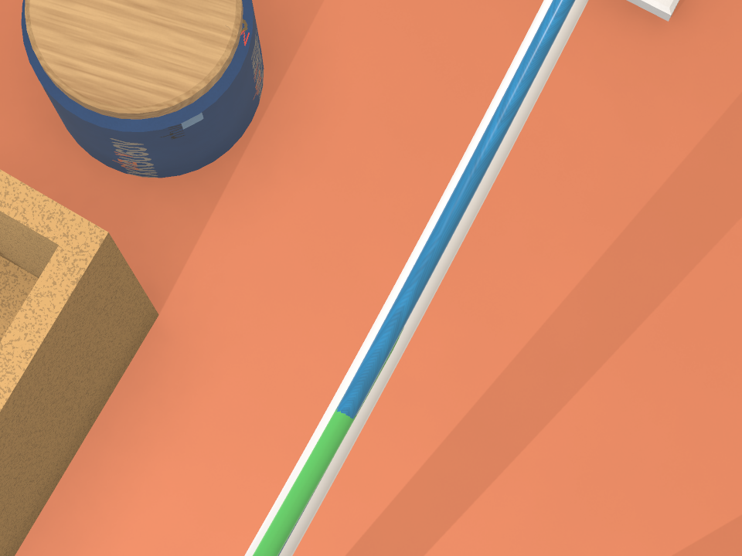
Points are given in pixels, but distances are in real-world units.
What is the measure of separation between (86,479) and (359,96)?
0.628 feet

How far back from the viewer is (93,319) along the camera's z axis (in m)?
1.016

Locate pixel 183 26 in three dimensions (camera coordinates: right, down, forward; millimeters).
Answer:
(-69, -92, 1053)

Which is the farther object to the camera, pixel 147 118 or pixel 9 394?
pixel 147 118

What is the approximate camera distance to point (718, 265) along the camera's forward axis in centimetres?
116.7

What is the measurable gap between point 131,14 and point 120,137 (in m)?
0.053

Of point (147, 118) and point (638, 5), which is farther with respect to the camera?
point (638, 5)

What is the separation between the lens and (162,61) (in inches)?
41.40

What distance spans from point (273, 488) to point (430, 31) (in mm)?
198

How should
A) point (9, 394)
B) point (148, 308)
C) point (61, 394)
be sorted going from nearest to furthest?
point (9, 394) → point (61, 394) → point (148, 308)

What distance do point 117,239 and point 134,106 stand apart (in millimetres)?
130

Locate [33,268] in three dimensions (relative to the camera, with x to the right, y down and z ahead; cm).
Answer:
(-13.2, -0.4, 112.5)

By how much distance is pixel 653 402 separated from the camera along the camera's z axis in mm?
1160

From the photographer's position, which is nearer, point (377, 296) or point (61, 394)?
point (61, 394)

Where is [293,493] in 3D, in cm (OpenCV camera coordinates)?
(-2.4, 6.6, 88.3)

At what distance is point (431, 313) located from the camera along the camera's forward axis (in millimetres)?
1165

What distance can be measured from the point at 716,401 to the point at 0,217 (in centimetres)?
33.1

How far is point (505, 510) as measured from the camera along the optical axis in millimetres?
1154

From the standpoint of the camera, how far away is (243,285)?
116.7cm

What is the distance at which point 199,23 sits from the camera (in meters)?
1.054

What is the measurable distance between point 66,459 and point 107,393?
3.1 cm

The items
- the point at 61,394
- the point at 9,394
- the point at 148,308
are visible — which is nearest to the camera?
the point at 9,394

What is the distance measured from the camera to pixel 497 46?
1.180 m
